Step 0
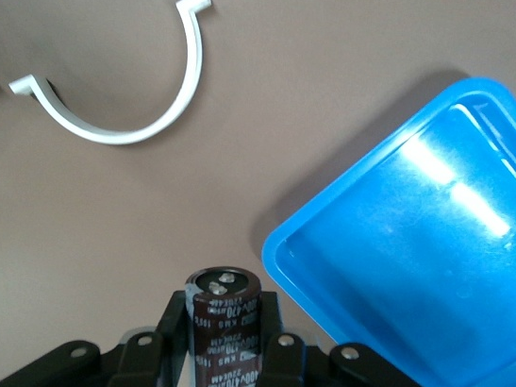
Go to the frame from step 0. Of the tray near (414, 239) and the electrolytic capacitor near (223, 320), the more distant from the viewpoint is the tray.
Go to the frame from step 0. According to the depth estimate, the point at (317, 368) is 113 millimetres from the camera.
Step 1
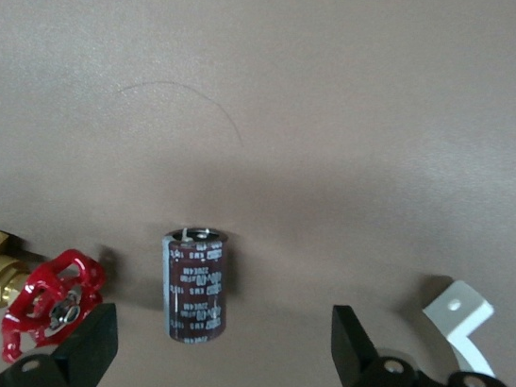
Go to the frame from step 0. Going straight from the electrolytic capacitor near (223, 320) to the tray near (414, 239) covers 295 millimetres.
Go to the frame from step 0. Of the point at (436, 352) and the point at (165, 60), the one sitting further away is the point at (436, 352).
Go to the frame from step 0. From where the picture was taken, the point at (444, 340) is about 409 millimetres away.
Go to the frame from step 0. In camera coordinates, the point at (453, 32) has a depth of 317 millimetres.
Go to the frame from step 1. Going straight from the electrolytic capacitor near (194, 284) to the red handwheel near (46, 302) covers 60 millimetres.
